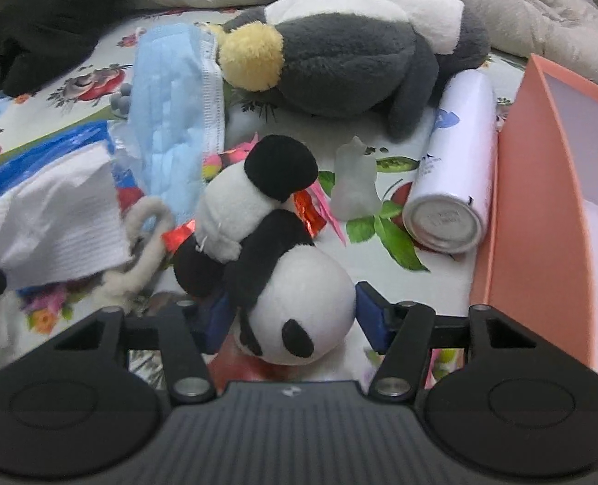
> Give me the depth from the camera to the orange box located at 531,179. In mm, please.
168 mm
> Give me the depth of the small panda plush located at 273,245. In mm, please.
141 mm
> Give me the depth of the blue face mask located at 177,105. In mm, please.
248 mm
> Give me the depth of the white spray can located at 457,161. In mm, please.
218 mm
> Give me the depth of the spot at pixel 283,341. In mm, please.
129 mm
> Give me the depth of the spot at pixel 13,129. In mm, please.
313 mm
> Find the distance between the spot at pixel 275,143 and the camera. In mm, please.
139 mm
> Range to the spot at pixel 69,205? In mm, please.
177 mm
